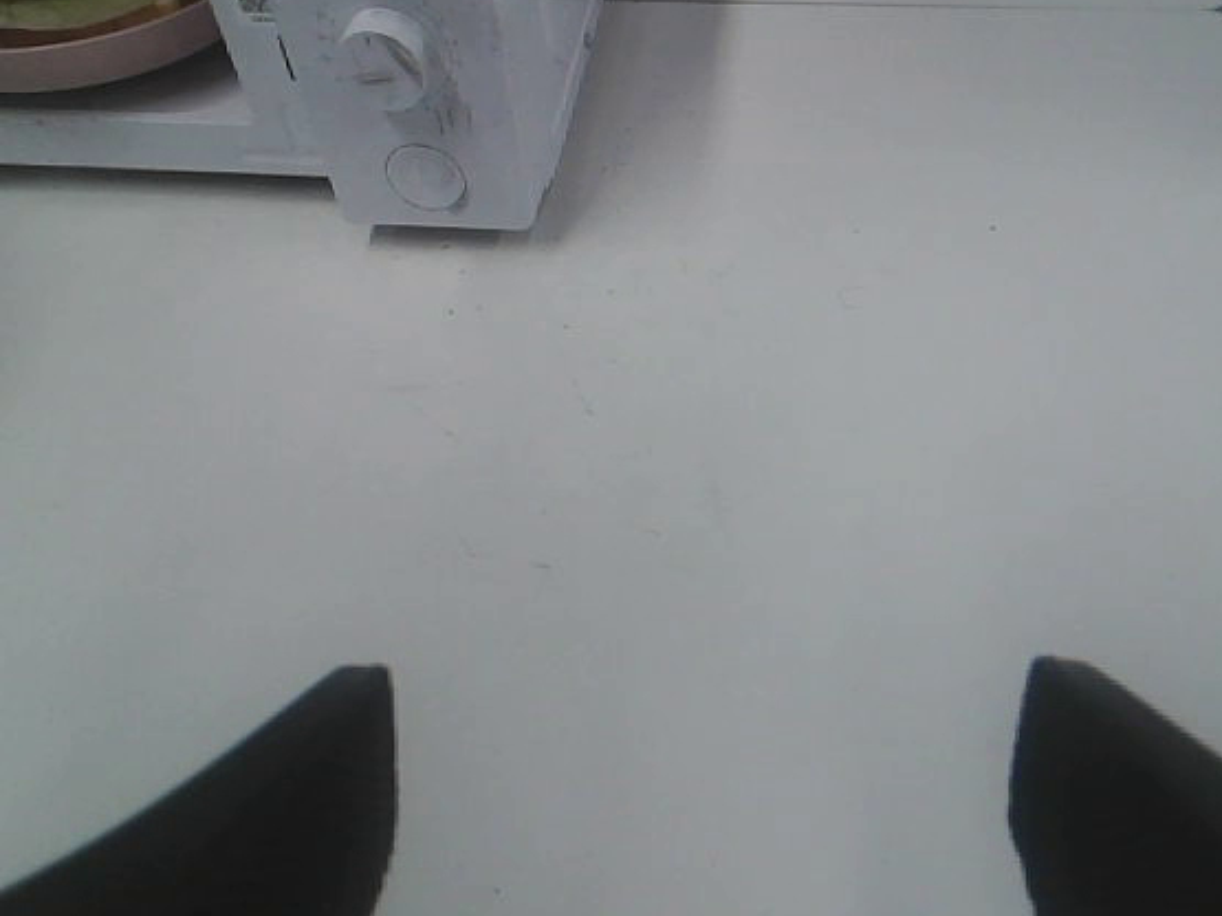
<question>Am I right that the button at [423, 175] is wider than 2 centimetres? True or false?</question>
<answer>True</answer>
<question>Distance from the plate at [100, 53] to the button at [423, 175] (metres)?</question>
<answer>About 0.164 metres</answer>
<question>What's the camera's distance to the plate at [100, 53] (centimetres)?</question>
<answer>About 51.7 centimetres</answer>
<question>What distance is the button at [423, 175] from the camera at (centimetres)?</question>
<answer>About 50.6 centimetres</answer>
